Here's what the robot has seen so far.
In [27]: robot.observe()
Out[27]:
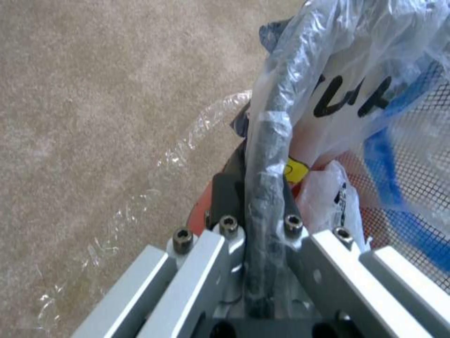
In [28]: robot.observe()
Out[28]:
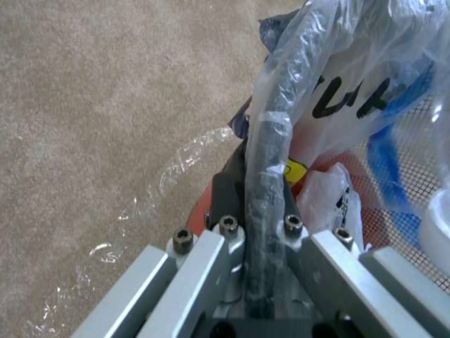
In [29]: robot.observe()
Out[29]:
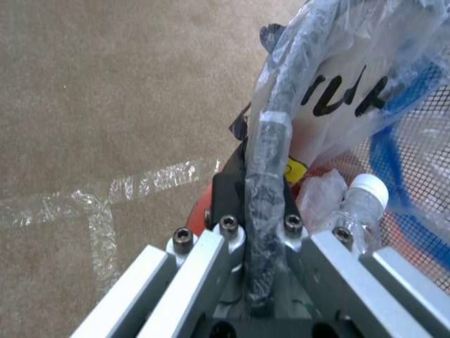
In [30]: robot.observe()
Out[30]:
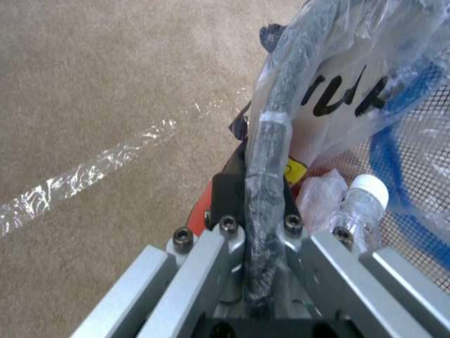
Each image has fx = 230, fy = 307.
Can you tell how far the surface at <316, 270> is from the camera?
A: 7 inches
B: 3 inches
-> B
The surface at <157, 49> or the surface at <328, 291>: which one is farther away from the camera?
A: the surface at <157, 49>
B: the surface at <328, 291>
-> A
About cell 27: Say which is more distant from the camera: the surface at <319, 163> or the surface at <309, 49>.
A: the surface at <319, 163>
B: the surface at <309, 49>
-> A
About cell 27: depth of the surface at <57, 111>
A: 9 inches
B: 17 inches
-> B
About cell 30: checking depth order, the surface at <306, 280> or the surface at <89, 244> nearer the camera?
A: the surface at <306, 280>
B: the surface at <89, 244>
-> A
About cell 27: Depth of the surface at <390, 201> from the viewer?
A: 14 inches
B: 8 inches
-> B
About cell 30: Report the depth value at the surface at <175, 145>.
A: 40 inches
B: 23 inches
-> B
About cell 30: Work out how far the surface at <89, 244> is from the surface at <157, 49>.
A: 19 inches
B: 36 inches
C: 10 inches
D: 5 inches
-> A
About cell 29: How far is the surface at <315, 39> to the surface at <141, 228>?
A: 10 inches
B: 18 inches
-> B
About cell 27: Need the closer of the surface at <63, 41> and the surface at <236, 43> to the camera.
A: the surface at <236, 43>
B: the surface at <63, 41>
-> B
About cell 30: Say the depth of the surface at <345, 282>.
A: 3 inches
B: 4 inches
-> A
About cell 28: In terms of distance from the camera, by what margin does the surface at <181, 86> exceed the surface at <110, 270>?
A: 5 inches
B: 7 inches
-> B
